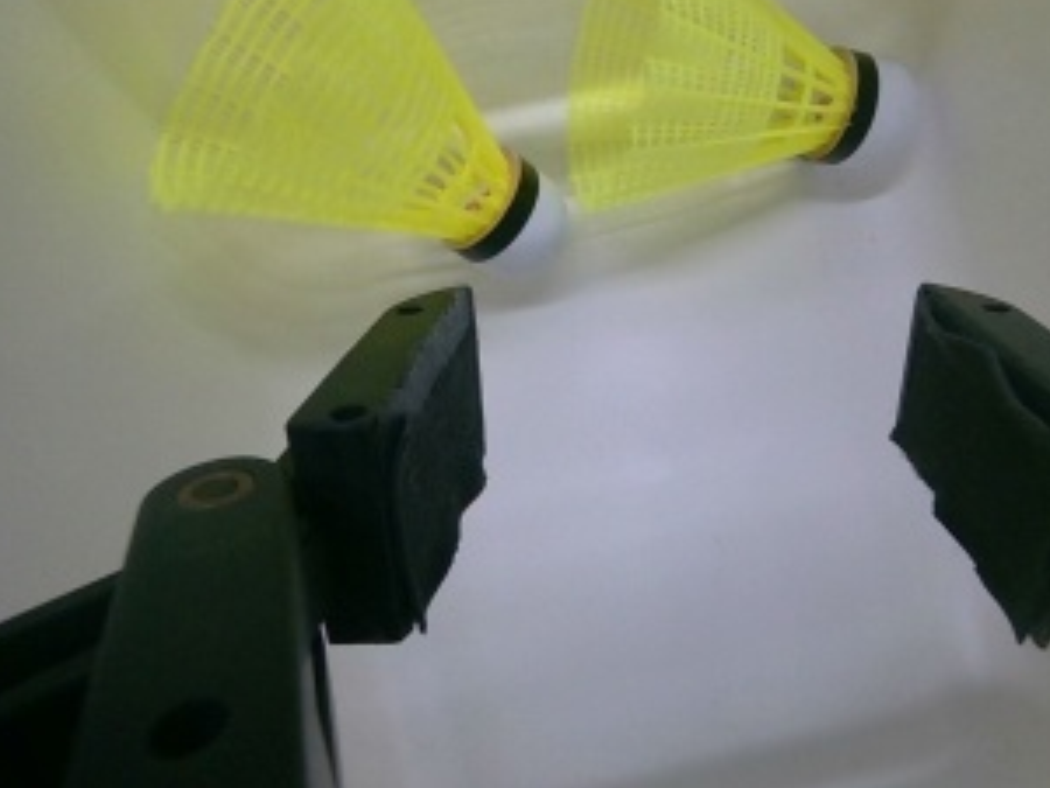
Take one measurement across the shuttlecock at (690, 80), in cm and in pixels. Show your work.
Actual span ≈ 8.1 cm
Endpoints: (572, 80), (904, 80)
Span in pixels = 904 - 572 = 332 px
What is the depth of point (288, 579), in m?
0.06
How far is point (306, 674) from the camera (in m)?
0.06
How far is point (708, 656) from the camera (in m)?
0.19
